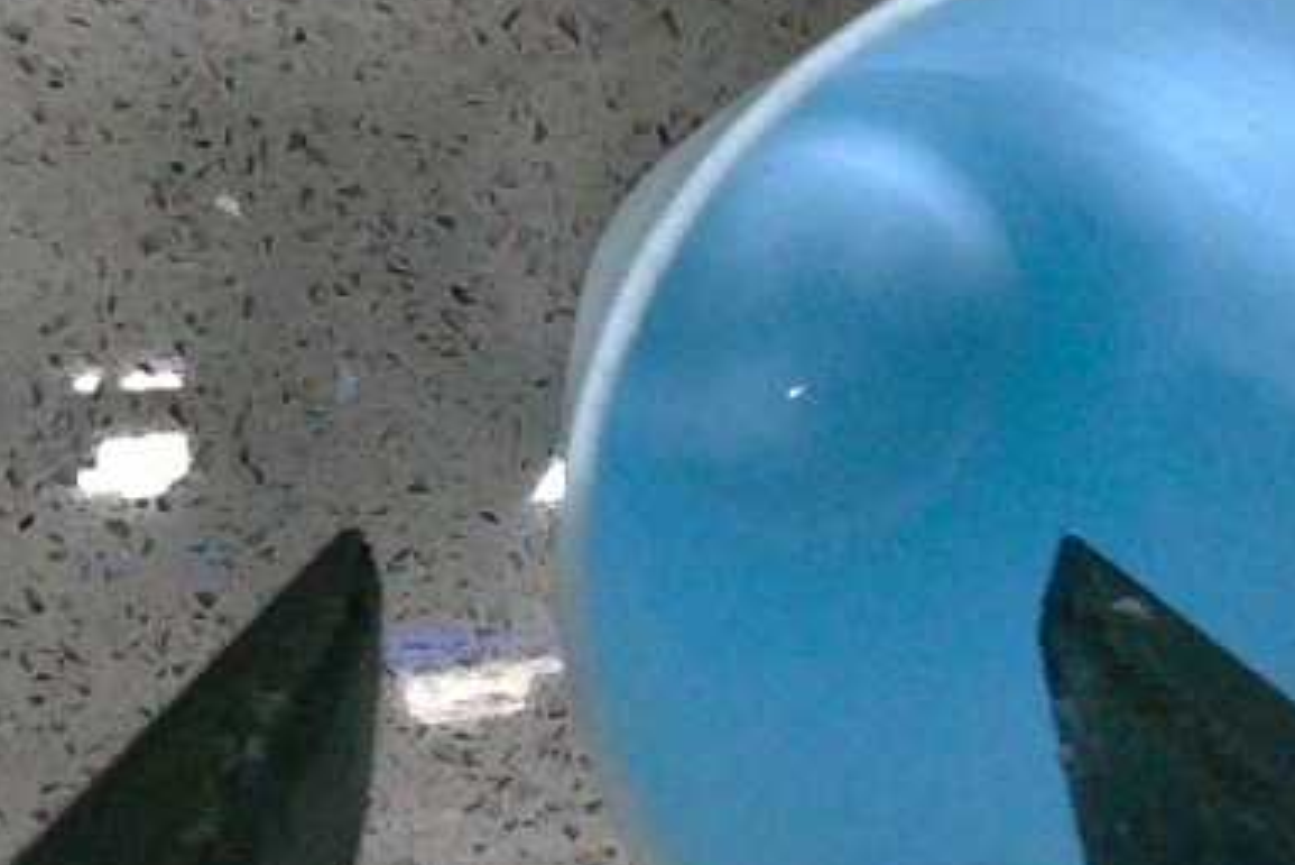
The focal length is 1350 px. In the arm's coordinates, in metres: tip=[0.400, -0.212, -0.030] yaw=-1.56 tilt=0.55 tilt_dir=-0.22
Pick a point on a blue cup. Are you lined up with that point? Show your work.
Blue cup: pixel (1199, 240)
Where the gripper would land: (570, 490)
Offset right in the picture ≈ 0.057 m
Offset up in the picture ≈ 0.029 m
Picture right, in the arm's axes = (cos(yaw), sin(yaw)) = (cos(-1.56), sin(-1.56)) = (0.011, -1.000)
Picture up, in the arm's axes = (-sin(yaw), cos(yaw)) = (1.000, 0.011)
Move = offset right × picture right + offset up × picture up = 0.057 × (0.011, -1.000) + 0.029 × (1.000, 0.011) = (0.030, -0.057) m
Target = tip + move = (0.400, -0.212) + (0.030, -0.057) = (0.430, -0.269) m
Distance to move = √(0.030² + (-0.057)²) = 0.064 m
Lined up (within 0.02 m)? 0.064 ≥ 0.02, so no
